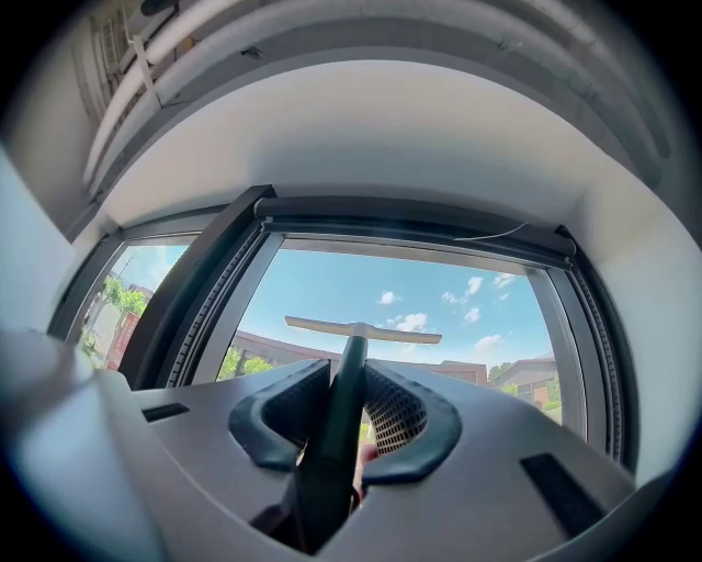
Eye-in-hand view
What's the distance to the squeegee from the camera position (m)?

0.102

